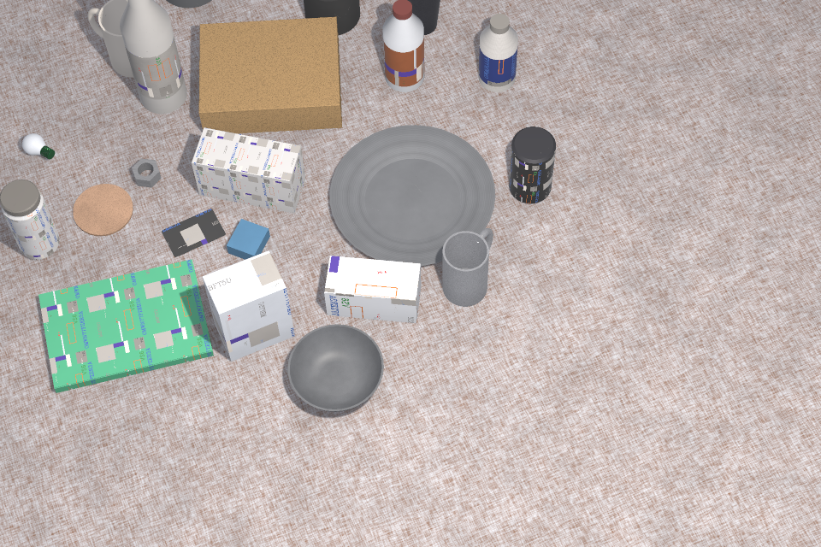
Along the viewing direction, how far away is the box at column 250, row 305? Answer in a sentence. It's about 2.25 meters away.
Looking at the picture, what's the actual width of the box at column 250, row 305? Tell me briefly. Approximately 0.11 meters.
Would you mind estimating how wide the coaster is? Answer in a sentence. It measures about 0.09 meters.
